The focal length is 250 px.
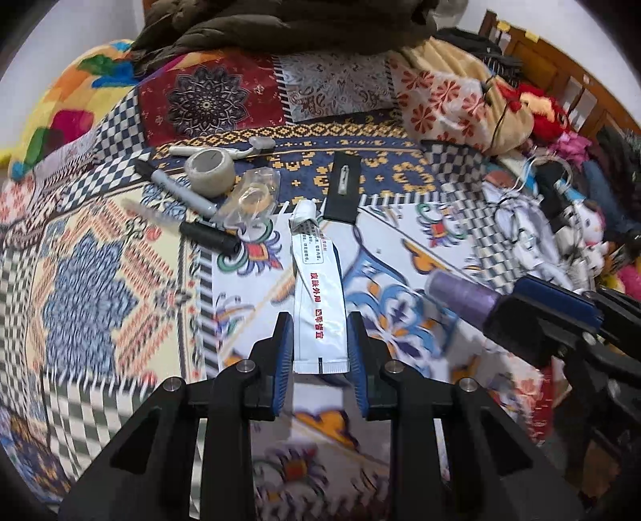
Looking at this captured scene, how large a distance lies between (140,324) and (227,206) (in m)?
0.102

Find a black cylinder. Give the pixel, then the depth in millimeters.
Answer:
[210,237], 154 millimeters

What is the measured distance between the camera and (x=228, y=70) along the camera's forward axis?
0.237 m

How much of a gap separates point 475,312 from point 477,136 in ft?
0.906

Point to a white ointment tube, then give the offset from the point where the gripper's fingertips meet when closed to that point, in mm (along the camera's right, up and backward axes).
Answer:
(317, 289), offset (-2, 18, 0)

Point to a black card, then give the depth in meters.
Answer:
(343, 186), 0.188 meters

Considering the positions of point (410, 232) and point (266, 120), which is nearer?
point (410, 232)

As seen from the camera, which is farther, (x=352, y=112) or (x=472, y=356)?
(x=352, y=112)

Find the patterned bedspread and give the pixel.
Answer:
[100,289]

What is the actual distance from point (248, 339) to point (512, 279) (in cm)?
31.7

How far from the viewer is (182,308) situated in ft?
0.441

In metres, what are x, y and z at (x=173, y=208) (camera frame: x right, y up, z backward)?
(-0.117, 0.040, -0.167)

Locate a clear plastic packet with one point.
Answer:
(250, 196)

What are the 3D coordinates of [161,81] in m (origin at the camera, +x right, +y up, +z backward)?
(-0.213, 0.235, -0.211)

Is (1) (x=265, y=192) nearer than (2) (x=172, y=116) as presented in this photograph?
Yes

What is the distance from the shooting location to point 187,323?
0.131m

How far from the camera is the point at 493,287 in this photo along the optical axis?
0.785 ft

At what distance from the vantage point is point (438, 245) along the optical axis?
17.5cm

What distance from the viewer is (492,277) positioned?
249mm

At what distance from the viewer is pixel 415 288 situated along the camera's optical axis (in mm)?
156

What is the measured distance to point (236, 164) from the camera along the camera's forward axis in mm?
193

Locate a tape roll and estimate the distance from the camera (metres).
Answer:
(210, 171), 0.155 metres

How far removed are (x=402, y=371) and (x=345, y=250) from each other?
10.1 cm
